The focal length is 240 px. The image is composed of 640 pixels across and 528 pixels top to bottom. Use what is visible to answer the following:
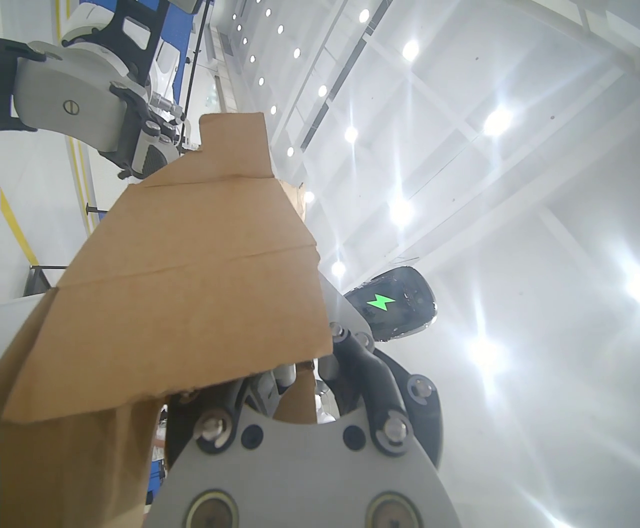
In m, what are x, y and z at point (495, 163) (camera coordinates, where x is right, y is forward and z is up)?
(3.096, 3.742, 1.711)

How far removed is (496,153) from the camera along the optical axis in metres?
3.708

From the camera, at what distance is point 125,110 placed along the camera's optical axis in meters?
0.134

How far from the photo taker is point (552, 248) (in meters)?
3.262

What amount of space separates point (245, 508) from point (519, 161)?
16.905 feet

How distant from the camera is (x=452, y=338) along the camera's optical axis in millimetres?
3887

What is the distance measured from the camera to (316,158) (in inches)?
225.26

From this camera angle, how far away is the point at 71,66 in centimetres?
11.7

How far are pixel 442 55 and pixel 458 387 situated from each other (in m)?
5.566

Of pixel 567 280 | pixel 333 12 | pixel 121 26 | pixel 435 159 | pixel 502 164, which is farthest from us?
pixel 333 12

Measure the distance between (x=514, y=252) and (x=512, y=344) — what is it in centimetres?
139.8

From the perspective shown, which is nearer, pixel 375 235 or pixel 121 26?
pixel 121 26

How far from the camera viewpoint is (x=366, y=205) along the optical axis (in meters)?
5.017

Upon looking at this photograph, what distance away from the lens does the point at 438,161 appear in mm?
4203

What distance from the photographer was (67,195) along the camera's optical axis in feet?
8.910

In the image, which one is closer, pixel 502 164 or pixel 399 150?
pixel 502 164

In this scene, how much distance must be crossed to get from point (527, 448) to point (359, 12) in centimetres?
799.8

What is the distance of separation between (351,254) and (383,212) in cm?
110.5

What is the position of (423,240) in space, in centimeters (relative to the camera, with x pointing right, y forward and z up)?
(223.9, 450.6, 52.6)

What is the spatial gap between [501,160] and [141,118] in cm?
510.3

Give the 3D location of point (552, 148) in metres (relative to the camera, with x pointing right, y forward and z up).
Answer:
(3.729, 3.310, 1.819)

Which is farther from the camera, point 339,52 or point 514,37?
point 339,52

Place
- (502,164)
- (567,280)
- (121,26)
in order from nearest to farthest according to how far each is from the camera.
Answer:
(121,26) → (567,280) → (502,164)
